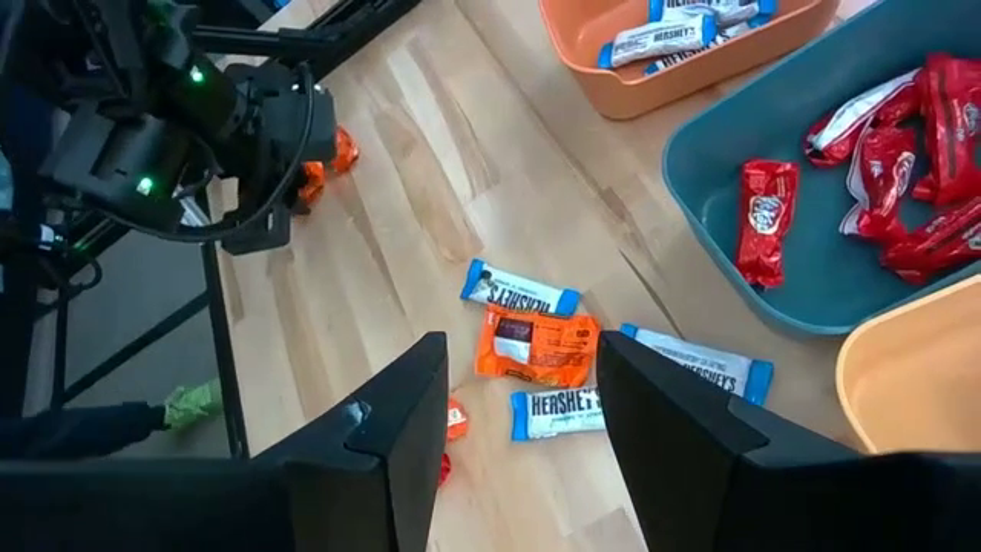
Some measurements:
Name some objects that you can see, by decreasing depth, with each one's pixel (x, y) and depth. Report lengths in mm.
1. light orange plastic bin: [578, 31], 438 mm
2. blue white chocolate bar: [485, 284], 393 mm
3. blue white chocolate bar: [655, 39], 389 mm
4. orange candy wrapper: [540, 348], 348 mm
5. blue white chocolate bar: [544, 414], 336 mm
6. red candy wrapper: [768, 187], 321 mm
7. red candy wrapper: [833, 140], 311 mm
8. teal plastic bin: [836, 282], 297 mm
9. red candy wrapper: [879, 177], 294 mm
10. red candy wrapper: [949, 86], 283 mm
11. light orange plastic bin: [909, 377], 268 mm
12. red candy wrapper: [952, 239], 267 mm

